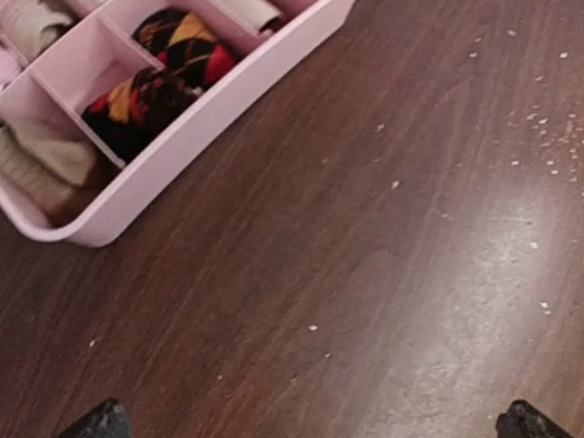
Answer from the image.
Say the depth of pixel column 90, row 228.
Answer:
0.229 metres.
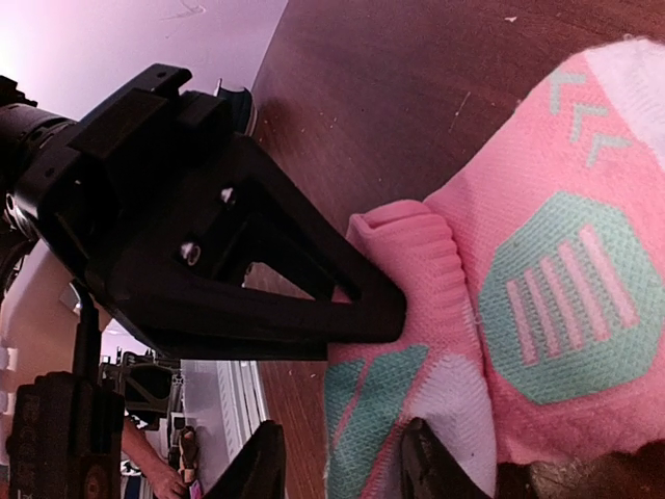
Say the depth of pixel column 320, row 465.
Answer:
0.170 metres.
